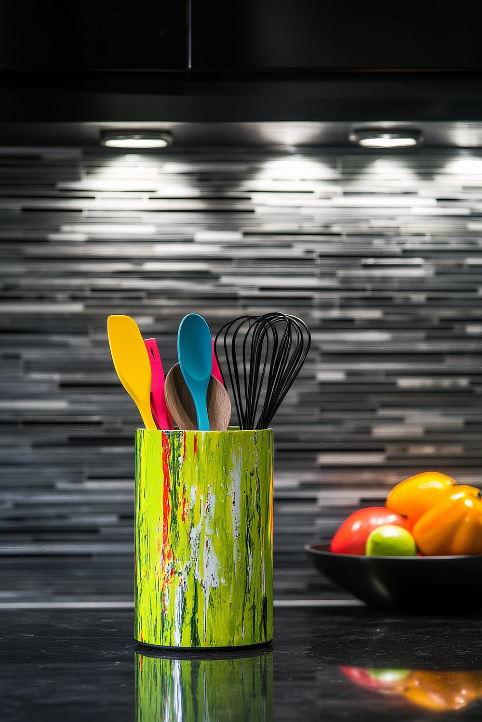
Along the viewing direction, how far away is the pink silicone spatula @ (157, 387) (inches)? Format: JSON
=> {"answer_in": 39.4}
Checking: how far is the blue silicone spoon @ (196, 362) from my camera right now (inches)? Format: JSON
=> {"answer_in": 39.1}
Please verify whether the lens is less than 80 inches from the painted cylindrical container @ (205, 538). Format: JSON
=> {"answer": true}
Depth estimate for the black wire whisk @ (261, 362), please. Give it in inches. Format: JSON
=> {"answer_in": 46.2}
between the surface at (387, 414) and the yellow silicone spatula @ (131, 363) which is further from camera
Format: JSON
=> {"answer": "surface at (387, 414)"}
